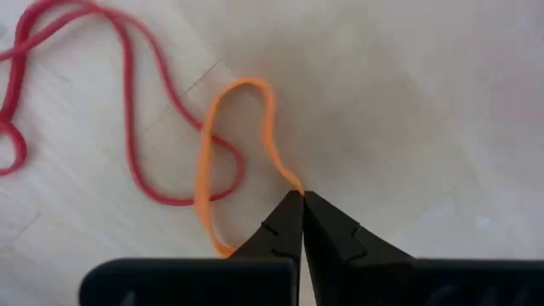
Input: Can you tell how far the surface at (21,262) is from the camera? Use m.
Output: 0.117 m
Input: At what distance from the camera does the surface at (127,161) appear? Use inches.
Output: 4.2 in
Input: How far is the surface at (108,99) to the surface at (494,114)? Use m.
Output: 0.150 m
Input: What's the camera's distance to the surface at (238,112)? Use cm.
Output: 10.5 cm
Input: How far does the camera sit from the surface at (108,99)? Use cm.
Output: 10.1 cm
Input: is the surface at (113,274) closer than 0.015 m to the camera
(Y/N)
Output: N
